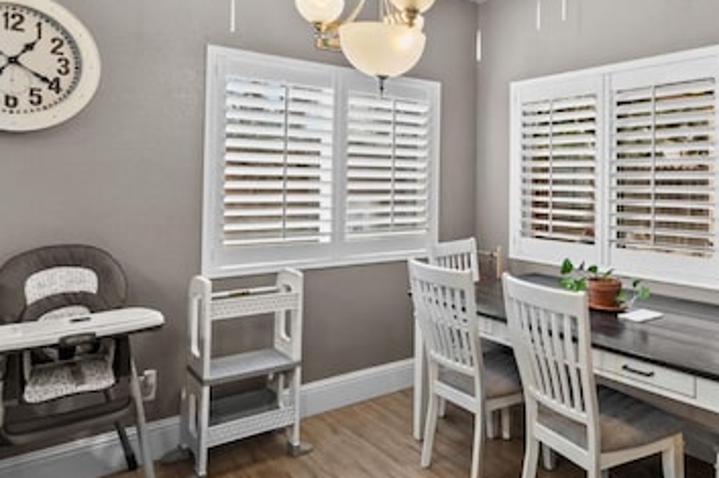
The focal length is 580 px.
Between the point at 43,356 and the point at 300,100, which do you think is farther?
the point at 300,100

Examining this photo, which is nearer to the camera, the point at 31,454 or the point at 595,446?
the point at 595,446

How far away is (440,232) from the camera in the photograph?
3.97 metres

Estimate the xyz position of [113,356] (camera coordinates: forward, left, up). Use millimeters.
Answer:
(2668, 966, -460)

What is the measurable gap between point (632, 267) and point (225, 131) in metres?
2.29

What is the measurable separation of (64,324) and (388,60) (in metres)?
1.55

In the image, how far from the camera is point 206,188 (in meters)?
3.13

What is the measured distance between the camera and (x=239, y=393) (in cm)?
334

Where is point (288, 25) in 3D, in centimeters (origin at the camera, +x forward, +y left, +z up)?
(326, 38, 121)

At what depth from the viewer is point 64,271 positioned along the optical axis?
9.06 ft

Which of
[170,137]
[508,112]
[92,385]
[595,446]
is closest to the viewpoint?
[595,446]

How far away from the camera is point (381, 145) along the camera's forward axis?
11.9 ft

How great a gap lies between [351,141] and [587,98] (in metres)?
1.43

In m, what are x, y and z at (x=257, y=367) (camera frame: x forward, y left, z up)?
(2.95, 0.45, -0.59)

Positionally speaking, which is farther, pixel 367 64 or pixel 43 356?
pixel 43 356

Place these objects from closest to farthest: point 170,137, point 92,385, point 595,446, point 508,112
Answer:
1. point 595,446
2. point 92,385
3. point 170,137
4. point 508,112

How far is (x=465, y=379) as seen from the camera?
2.69m

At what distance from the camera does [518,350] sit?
2179mm

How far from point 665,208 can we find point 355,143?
1820 mm

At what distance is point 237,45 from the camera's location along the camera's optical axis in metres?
3.13

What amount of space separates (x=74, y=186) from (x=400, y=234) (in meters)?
1.78

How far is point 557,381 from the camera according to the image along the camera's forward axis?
2040 millimetres

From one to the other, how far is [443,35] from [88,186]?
230 cm
